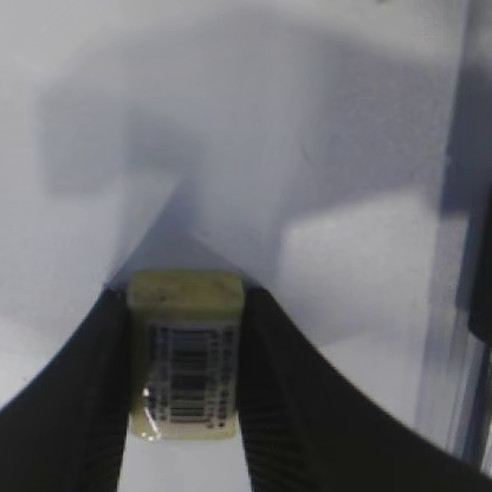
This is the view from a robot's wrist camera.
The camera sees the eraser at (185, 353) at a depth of 0.109 m.
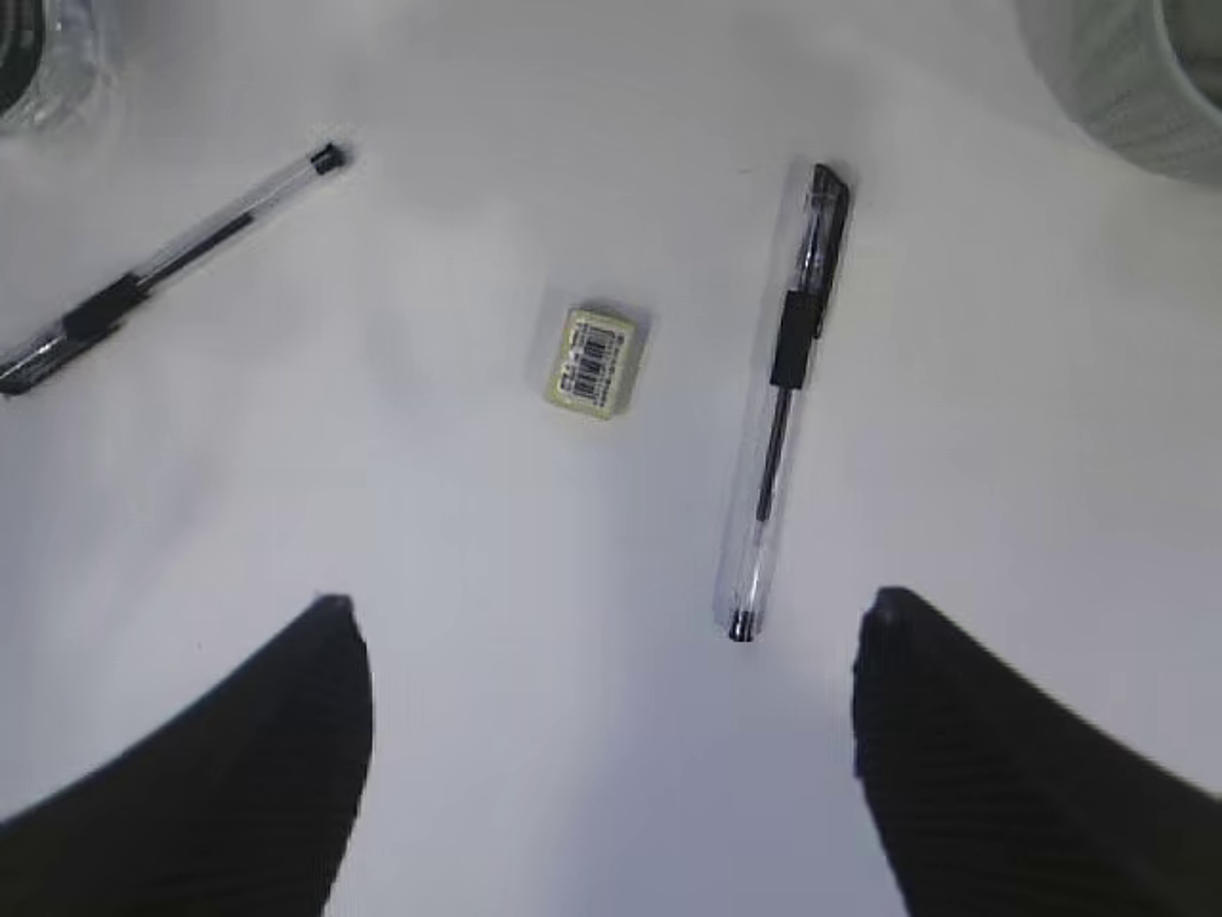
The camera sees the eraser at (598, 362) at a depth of 0.295 m.
